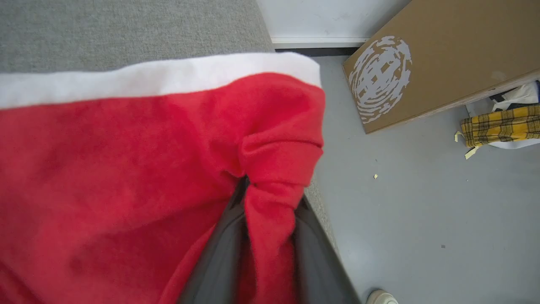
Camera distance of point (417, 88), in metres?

0.508 metres

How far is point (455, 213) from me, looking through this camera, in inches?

30.6 inches

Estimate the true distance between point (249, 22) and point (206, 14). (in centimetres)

5.1 centimetres

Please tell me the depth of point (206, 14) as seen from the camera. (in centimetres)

19.3 centimetres

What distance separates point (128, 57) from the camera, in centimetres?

14.1 centimetres

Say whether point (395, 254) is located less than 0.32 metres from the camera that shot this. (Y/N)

N

